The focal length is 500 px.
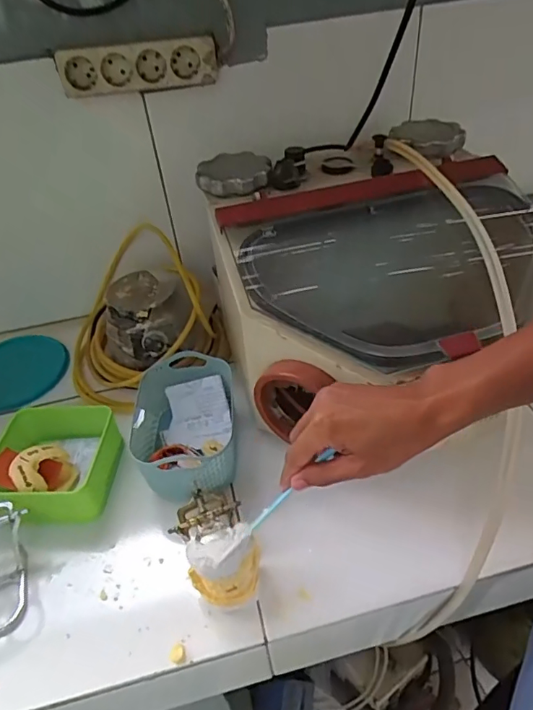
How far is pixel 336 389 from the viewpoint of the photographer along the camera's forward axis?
1.324 ft

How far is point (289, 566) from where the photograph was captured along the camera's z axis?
0.521 m

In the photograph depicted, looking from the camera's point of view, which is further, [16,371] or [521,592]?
[16,371]

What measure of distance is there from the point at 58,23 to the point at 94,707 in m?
0.752

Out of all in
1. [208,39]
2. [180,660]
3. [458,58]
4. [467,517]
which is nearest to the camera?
[180,660]

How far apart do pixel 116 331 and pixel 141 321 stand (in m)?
0.042

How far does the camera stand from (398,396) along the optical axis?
0.392 metres

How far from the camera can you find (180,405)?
673 mm

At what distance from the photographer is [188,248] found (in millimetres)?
830

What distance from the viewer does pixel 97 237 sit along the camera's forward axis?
98.7cm

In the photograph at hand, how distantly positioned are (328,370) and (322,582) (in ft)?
0.710

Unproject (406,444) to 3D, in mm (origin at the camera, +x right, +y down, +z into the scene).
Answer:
(106, 67, 379)

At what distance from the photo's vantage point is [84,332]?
815 mm

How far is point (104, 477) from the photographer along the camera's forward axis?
598 mm

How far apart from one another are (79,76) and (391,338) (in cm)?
56.0

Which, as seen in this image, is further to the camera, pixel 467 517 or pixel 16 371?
pixel 16 371

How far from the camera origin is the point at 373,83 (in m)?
0.811

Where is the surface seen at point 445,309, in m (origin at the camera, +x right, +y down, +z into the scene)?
(0.265, -0.067, 0.742)

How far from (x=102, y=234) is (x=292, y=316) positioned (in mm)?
630

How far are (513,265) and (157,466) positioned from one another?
48.5cm

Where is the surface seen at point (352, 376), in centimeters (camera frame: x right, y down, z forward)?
(8.4, 2.1, 49.1)

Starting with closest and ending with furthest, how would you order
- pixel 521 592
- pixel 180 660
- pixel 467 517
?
1. pixel 180 660
2. pixel 467 517
3. pixel 521 592

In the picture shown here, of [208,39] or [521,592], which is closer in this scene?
[521,592]
